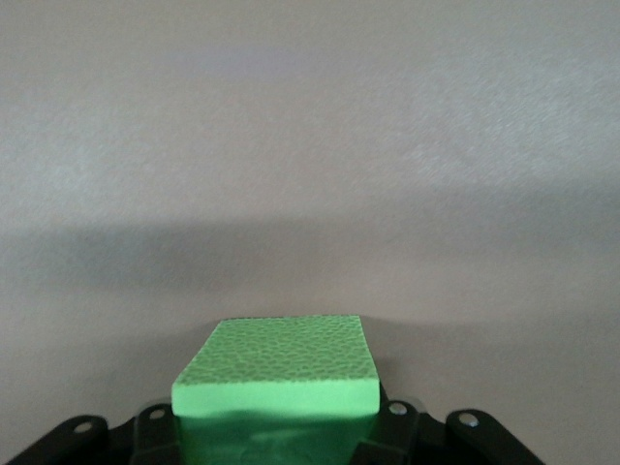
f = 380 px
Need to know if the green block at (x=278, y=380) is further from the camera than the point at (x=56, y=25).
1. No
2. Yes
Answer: 1.
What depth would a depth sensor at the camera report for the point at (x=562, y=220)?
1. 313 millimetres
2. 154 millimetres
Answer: 2.
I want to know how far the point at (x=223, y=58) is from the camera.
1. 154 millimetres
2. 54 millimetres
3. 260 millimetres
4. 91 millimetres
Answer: 1.
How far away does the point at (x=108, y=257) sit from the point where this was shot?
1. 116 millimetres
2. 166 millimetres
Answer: 2.
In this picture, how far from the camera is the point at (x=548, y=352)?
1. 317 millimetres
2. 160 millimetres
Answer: 2.
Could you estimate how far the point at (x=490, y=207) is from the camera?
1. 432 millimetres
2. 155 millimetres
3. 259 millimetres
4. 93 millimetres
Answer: 2.
